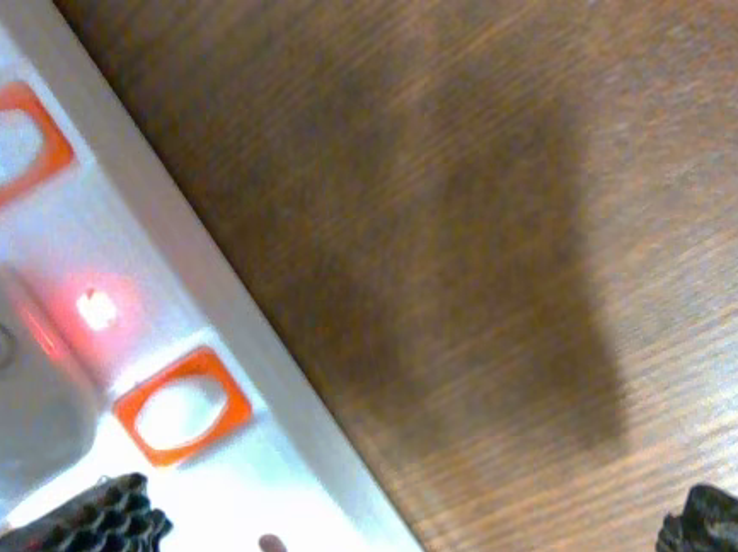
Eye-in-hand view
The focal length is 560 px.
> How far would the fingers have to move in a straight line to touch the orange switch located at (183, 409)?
about 4.6 centimetres
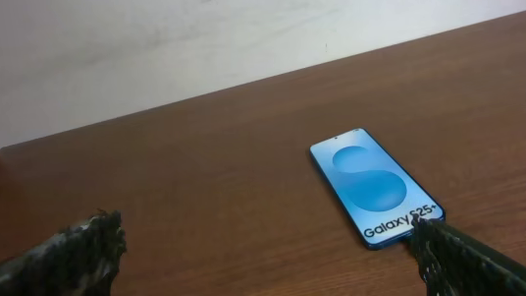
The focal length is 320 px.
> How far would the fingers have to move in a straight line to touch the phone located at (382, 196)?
about 23.3 centimetres
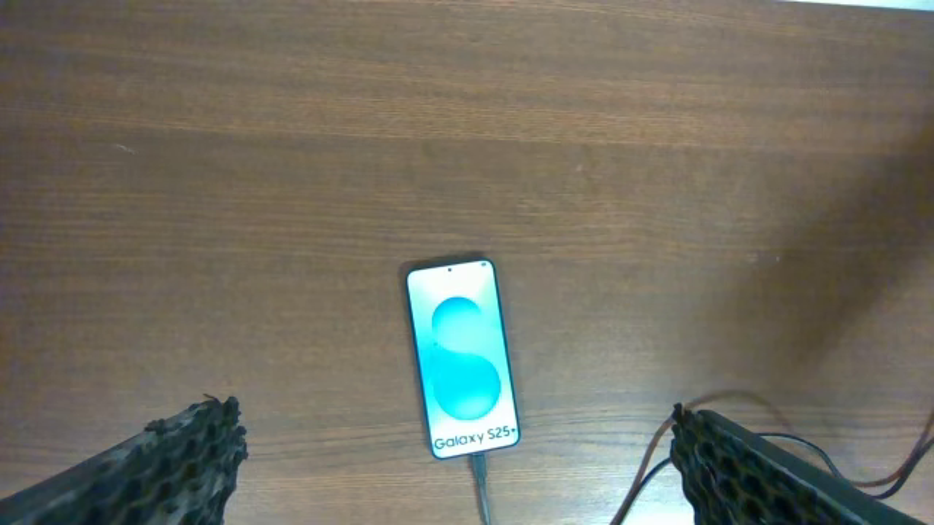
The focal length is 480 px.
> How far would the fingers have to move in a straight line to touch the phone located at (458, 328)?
about 29.9 centimetres
